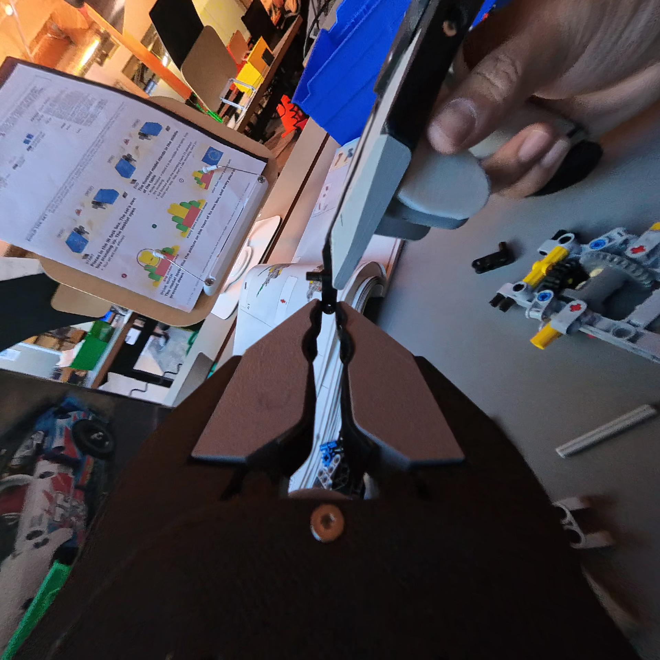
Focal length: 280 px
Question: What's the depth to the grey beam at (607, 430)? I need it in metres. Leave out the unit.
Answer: 0.118

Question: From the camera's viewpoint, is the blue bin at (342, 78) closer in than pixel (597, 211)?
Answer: nope

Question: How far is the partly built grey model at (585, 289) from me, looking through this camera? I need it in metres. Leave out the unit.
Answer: 0.127

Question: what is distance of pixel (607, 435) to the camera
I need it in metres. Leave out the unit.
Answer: 0.118

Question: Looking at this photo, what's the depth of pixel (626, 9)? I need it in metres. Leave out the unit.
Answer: 0.100

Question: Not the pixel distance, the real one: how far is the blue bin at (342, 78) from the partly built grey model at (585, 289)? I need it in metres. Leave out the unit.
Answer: 0.389

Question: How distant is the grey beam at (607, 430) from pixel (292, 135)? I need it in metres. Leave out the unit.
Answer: 4.084

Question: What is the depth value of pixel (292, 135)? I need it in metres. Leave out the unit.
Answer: 3.365

